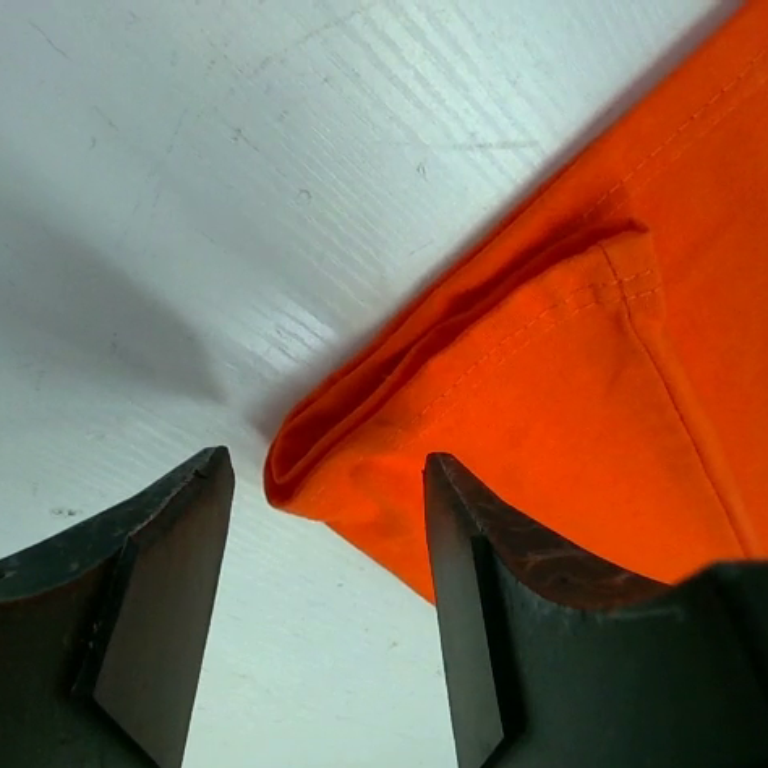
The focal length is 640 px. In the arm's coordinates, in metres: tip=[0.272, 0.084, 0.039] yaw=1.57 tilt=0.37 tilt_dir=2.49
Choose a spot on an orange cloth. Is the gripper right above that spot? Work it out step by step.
Orange cloth: pixel (645, 360)
Spot straight below the gripper: (309, 417)
Error right in the picture ≈ 0.093 m
Error up in the picture ≈ 0.007 m
Picture right, in the arm's axes = (cos(yaw), sin(yaw)) = (cos(1.57), sin(1.57)) = (0.001, 1.000)
Picture up, in the arm's axes = (-sin(yaw), cos(yaw)) = (-1.000, 0.001)
Move = error right × picture right + error up × picture up = 0.093 × (0.001, 1.000) + 0.007 × (-1.000, 0.001) = (-0.007, 0.093) m
Goal = tip + move = (0.272, 0.084) + (-0.007, 0.093) = (0.265, 0.177) m
Length of the move = √((-0.007)² + 0.093²) = 0.093 m
Lined up (within 0.02 m)? 0.093 ≥ 0.02, so no
